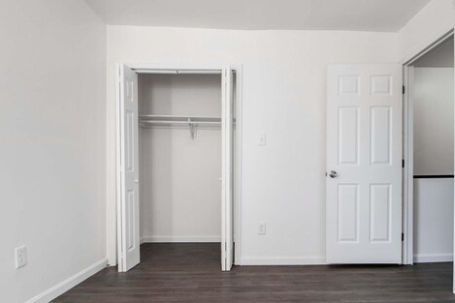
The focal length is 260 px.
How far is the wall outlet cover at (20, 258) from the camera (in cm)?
173.5
